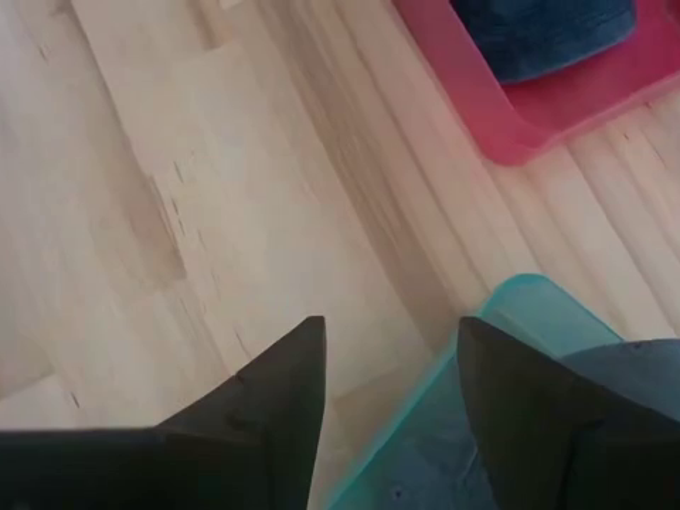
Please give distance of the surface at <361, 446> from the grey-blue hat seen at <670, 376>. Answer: 162 millimeters
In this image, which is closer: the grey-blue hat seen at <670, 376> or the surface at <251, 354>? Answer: the grey-blue hat seen at <670, 376>
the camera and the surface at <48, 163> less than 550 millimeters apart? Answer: yes
